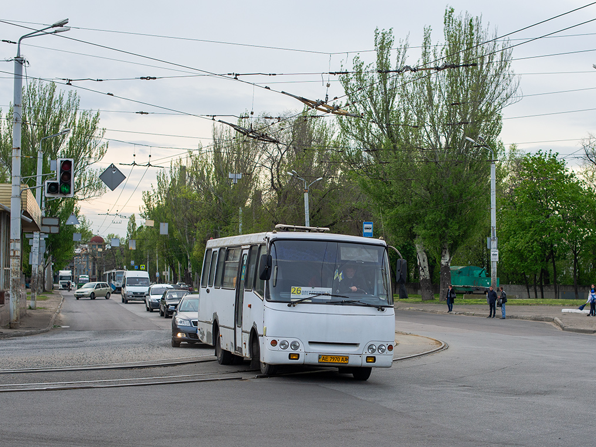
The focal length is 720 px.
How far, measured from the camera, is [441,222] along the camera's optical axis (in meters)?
46.5

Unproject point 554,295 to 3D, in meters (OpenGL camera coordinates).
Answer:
(24.44, -6.86, -68.65)

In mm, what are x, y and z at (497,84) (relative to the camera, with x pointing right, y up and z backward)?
(12144, 8476, -43793)

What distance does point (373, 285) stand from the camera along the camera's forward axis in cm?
1188

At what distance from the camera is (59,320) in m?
30.7

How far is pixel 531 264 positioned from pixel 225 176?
29.5 metres

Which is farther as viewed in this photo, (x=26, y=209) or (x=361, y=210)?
(x=361, y=210)

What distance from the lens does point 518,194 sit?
63607 mm

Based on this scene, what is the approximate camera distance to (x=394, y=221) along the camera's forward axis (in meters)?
47.9

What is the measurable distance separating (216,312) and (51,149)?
41.3 metres

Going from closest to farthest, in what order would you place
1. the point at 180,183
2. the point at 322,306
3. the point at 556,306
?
1. the point at 322,306
2. the point at 556,306
3. the point at 180,183

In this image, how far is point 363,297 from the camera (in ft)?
38.4

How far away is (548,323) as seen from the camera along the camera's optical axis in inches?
1249

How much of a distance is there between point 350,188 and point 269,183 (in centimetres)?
570

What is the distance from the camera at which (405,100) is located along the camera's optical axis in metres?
45.7

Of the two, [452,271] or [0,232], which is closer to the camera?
[0,232]

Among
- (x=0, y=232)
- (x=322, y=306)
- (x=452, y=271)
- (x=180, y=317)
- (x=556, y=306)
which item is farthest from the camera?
(x=452, y=271)

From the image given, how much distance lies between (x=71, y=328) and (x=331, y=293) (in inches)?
672

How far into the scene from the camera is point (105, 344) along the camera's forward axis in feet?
62.3

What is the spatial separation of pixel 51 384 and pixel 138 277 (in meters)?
47.9

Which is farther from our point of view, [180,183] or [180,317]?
[180,183]

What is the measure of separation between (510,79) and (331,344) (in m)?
36.4

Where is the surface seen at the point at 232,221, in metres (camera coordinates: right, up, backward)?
(-4.75, 0.17, -51.96)
